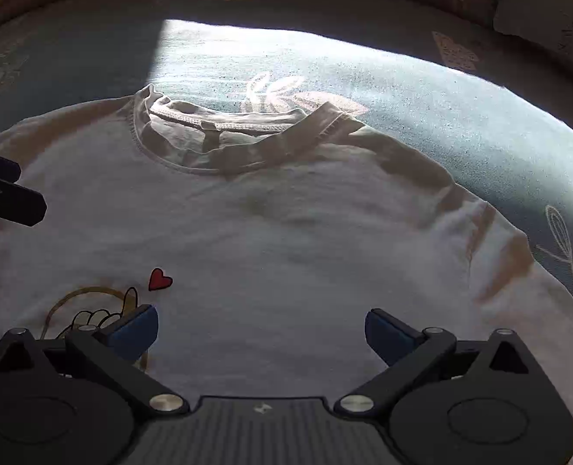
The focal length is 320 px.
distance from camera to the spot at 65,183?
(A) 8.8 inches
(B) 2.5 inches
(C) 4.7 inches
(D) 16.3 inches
A
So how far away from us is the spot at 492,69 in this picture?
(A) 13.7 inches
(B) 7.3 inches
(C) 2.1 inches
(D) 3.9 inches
A
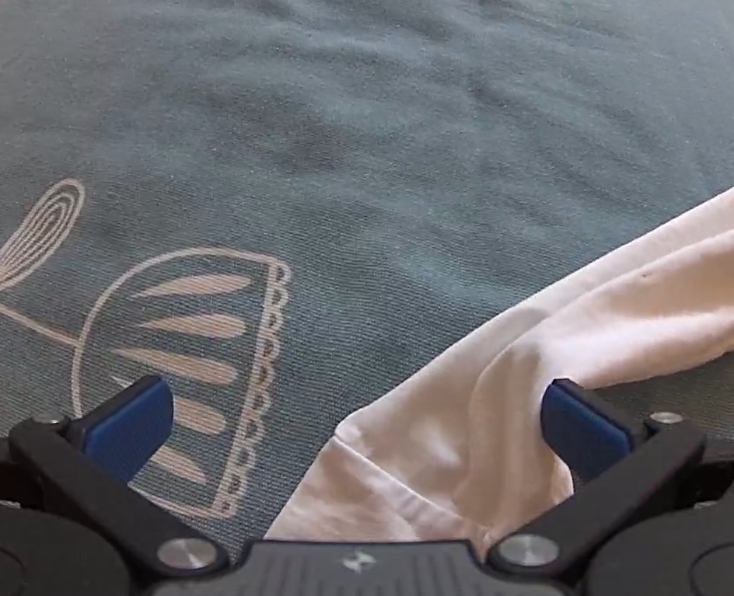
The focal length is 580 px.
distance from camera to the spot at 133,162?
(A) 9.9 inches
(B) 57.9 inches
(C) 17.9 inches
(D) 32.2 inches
A
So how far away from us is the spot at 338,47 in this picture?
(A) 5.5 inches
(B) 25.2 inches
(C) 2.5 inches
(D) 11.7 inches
D
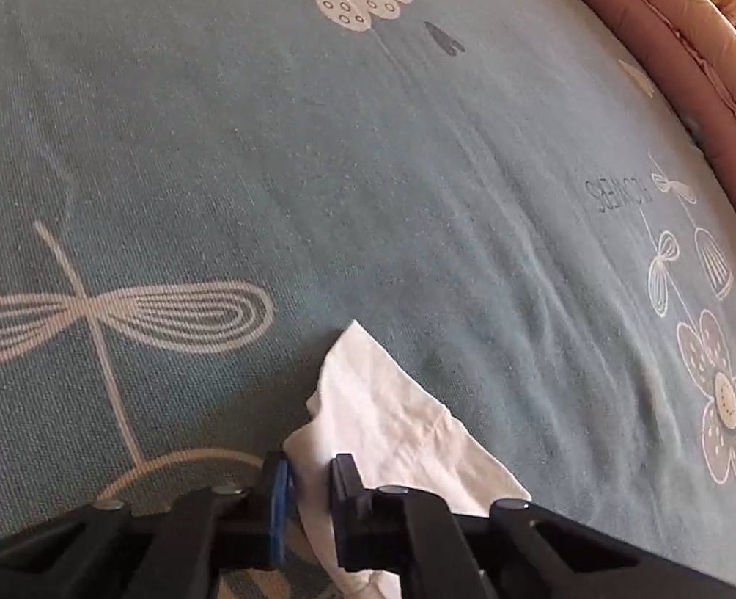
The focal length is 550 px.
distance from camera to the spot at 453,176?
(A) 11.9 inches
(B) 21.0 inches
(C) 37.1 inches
A
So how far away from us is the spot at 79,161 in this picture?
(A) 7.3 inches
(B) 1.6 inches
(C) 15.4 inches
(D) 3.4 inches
A
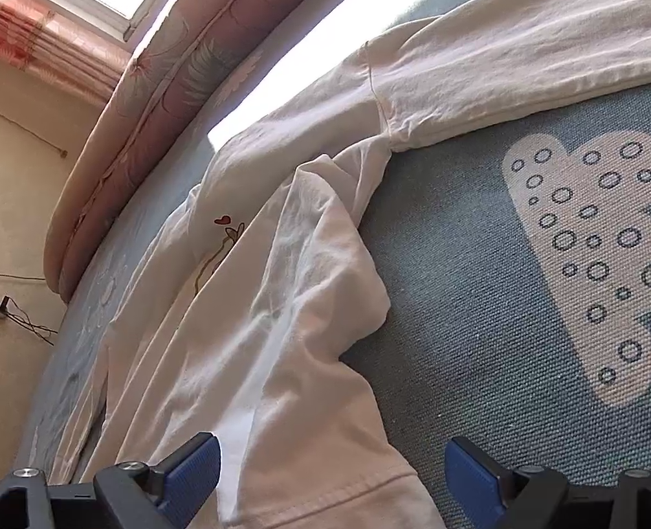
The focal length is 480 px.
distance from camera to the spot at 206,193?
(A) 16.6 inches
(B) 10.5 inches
A
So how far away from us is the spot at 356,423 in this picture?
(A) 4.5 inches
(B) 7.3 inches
B
